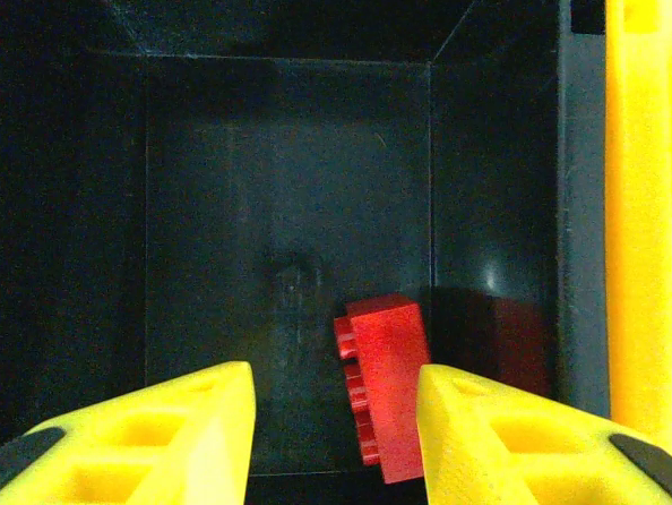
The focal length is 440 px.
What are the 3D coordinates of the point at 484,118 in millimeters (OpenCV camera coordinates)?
(39, -35, 115)

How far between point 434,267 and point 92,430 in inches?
4.54

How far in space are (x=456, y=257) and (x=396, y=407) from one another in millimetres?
47

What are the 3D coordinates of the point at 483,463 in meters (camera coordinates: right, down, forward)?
(0.019, 0.028, 0.058)

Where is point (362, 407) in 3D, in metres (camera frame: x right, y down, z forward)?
(0.007, 0.044, 0.125)

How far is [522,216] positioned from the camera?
9.5cm

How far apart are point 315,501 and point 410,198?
0.338 feet

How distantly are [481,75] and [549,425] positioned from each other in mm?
88

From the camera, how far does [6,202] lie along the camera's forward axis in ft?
0.258

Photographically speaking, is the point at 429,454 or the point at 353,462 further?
the point at 353,462

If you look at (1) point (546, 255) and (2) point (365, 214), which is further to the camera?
(2) point (365, 214)

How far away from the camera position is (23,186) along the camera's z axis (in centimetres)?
8.3

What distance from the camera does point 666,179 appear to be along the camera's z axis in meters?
0.082

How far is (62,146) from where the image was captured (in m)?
0.097

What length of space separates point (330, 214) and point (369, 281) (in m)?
0.027

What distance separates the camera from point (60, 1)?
0.095 meters

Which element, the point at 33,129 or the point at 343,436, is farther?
the point at 343,436

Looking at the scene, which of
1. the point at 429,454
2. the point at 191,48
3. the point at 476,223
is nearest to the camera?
the point at 429,454

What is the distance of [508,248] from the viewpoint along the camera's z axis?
0.102 metres

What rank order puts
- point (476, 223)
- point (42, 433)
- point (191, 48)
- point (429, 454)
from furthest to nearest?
point (191, 48), point (476, 223), point (429, 454), point (42, 433)

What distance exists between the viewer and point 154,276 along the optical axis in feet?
0.485

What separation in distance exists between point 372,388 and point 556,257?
6.2 cm

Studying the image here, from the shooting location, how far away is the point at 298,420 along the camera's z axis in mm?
152
